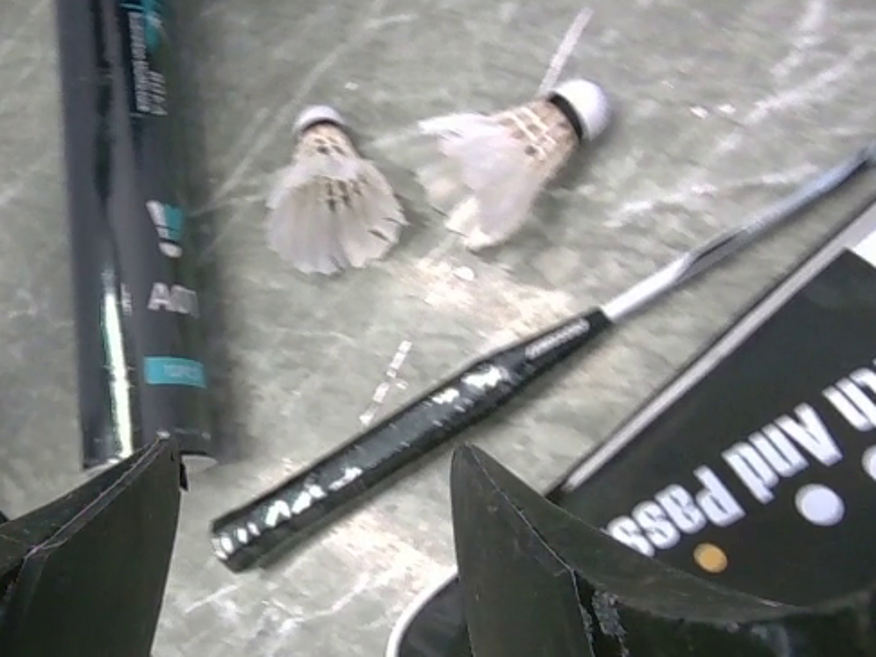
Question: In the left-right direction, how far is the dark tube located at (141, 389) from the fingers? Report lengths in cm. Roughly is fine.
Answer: Laterally, the dark tube located at (141, 389) lies away from the gripper tips by 9 centimeters left.

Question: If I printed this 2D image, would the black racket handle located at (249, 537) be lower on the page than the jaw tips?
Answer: Yes.

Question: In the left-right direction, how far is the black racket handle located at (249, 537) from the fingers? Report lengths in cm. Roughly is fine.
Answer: Laterally, the black racket handle located at (249, 537) lies away from the gripper tips by 4 centimeters left.

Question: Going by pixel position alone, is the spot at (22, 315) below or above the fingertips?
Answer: In the picture, the spot at (22, 315) is above the fingertips.

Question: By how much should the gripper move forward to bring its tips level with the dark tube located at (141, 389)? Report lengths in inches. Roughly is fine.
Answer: Measured along the approach axis, the fingertips are short of the dark tube located at (141, 389) by 5 inches.

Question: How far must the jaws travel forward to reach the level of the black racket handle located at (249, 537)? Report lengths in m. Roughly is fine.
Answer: Counting only the direction the gripper points, the black racket handle located at (249, 537) is ahead of the jaw tips by 0.07 meters.

